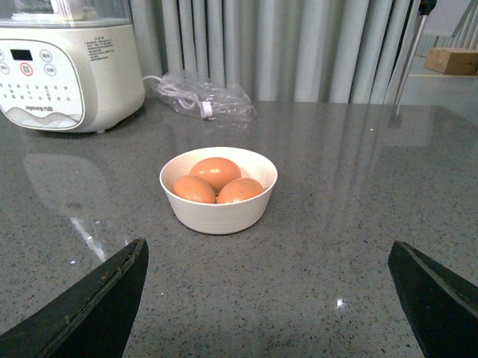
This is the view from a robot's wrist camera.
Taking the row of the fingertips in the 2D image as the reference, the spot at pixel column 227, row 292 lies below it.
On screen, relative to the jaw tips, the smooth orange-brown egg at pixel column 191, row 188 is higher.
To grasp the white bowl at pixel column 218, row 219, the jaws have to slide left.
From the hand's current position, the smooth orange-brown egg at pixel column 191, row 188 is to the left.
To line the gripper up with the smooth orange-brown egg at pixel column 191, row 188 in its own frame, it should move 54 millimeters left and 79 millimeters down.
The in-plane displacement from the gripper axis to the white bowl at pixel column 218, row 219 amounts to 27 millimeters left and 95 millimeters down.
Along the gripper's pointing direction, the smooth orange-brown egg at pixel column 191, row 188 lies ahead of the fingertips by 170 millimeters.
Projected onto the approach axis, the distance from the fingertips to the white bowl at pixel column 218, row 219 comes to 142 millimeters.
